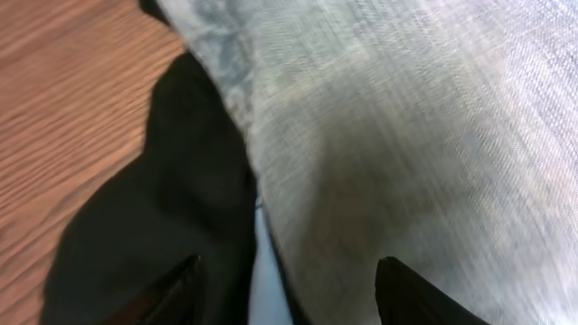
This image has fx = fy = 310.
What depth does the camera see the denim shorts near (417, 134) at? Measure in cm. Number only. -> 8.8
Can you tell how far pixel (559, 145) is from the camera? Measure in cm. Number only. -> 8.0
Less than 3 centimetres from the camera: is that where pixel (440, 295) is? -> Nope.
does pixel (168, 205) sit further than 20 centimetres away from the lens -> Nope.
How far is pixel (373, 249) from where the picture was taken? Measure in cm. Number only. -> 9.6
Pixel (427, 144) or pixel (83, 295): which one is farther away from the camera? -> pixel (83, 295)
